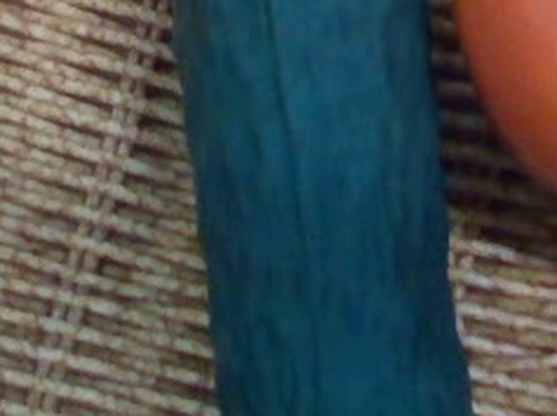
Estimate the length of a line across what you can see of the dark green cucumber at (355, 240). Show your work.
Actual size ≈ 3.4 cm
Opposite edges: (205, 256), (448, 231)
Size in the image = √((448 − 205)² + (256 − 231)²) = 244 px
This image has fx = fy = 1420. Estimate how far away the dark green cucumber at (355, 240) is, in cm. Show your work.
Depth = focal length × actual size ÷ size in the image = 1420 × 3.4 ÷ 244 = 19.8 cm
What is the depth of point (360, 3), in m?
0.20
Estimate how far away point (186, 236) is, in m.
0.24
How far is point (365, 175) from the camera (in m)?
0.19
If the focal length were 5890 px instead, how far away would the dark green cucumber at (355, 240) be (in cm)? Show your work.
Depth = focal length × actual size ÷ size in the image = 5890 × 3.4 ÷ 244 = 82.1 cm
